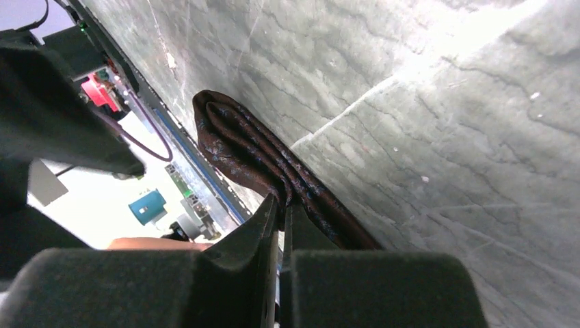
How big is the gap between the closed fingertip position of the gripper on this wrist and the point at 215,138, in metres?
0.05

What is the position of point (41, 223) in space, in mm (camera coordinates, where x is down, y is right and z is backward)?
(37, -154, -178)

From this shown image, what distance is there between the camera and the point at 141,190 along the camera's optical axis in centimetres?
274.1

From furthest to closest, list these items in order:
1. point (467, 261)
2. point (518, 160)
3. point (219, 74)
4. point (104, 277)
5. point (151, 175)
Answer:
point (151, 175) → point (219, 74) → point (467, 261) → point (518, 160) → point (104, 277)

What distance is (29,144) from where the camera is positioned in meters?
0.11

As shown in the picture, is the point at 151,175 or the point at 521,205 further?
the point at 151,175

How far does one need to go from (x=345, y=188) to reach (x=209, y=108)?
0.08m

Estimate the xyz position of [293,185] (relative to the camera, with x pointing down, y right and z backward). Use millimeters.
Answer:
(10, -1, -131)

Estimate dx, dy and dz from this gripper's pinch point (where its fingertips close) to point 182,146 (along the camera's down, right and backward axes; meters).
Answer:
(-0.040, -0.146, -0.249)

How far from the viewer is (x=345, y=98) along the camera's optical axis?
0.265 feet

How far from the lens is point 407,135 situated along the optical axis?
71 mm

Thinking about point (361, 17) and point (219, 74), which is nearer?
point (361, 17)

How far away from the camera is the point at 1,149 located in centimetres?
11.2

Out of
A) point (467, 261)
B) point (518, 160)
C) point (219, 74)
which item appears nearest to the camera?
point (518, 160)

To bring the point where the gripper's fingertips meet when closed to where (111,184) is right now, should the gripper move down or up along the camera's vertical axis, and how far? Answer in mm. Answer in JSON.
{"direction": "down", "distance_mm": 180}

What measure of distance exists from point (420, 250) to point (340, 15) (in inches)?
2.88

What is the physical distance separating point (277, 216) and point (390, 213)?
44 mm

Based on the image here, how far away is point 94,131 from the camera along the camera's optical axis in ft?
0.44

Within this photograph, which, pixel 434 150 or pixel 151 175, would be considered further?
pixel 151 175

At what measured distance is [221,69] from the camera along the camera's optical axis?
0.462 feet

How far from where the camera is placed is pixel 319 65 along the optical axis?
0.08m

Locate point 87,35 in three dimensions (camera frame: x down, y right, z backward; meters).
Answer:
(-0.178, -0.292, -0.412)

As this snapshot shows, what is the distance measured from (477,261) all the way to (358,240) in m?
0.05

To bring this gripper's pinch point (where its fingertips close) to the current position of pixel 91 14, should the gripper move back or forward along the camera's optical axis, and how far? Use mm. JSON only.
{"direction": "forward", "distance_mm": 259}

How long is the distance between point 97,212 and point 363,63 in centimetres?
317.2

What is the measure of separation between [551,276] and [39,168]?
1155 millimetres

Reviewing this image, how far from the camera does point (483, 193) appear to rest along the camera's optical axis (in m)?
0.06
